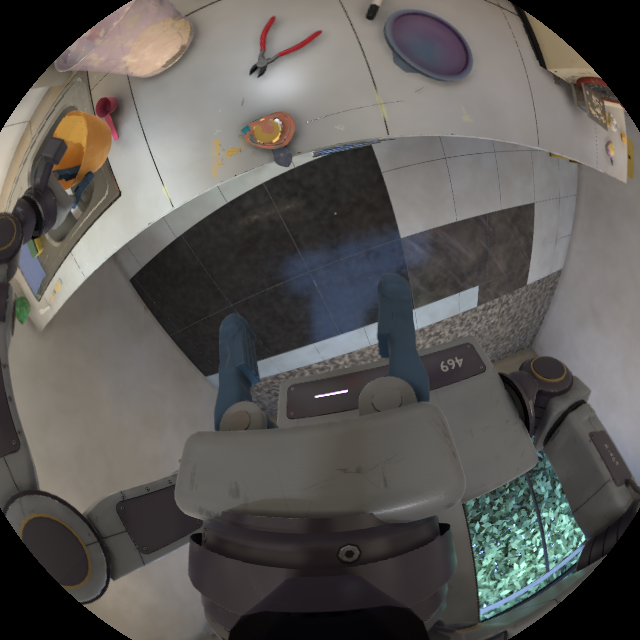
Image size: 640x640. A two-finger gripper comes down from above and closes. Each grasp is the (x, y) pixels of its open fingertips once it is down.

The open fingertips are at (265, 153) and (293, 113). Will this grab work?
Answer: Yes

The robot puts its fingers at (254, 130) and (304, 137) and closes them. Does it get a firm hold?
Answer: No

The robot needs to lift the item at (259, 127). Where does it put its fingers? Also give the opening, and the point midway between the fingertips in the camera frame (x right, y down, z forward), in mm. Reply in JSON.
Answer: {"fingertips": [[259, 154], [298, 115]], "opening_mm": 90, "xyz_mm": [-65, -289, 260]}

